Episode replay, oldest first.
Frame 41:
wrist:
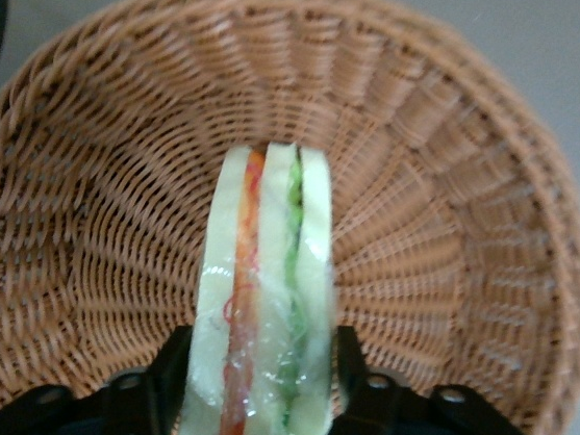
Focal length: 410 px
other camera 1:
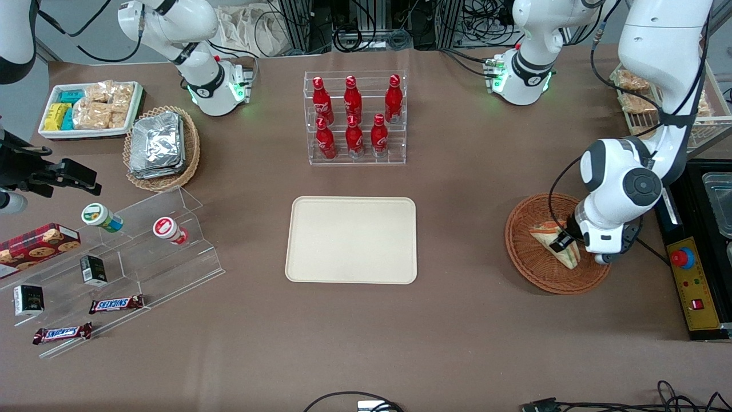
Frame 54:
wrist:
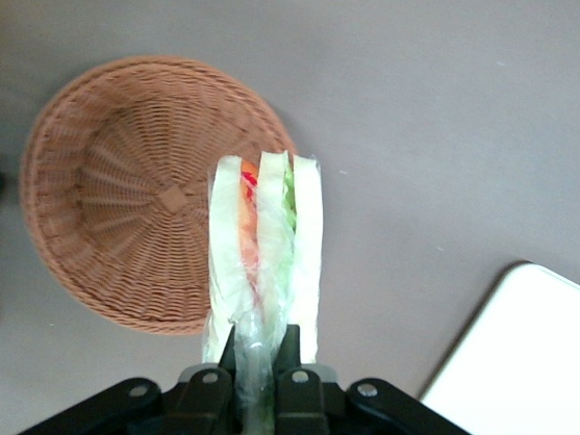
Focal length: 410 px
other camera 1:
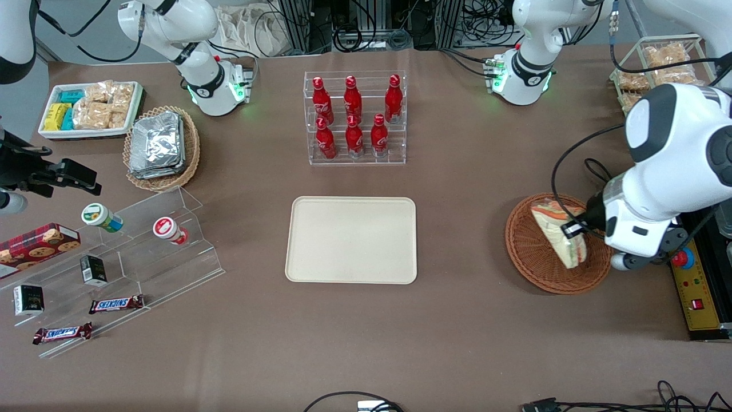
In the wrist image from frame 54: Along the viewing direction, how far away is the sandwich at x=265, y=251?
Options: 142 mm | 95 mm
142 mm
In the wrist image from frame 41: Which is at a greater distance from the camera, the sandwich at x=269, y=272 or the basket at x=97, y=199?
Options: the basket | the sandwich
the basket
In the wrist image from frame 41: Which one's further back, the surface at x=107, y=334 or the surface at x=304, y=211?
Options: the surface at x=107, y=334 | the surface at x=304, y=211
the surface at x=107, y=334
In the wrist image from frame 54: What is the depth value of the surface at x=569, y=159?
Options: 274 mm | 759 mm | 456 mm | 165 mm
456 mm
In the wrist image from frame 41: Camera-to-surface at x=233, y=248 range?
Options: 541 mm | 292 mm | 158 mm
158 mm
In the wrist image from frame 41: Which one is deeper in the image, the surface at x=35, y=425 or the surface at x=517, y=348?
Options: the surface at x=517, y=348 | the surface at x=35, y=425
the surface at x=517, y=348
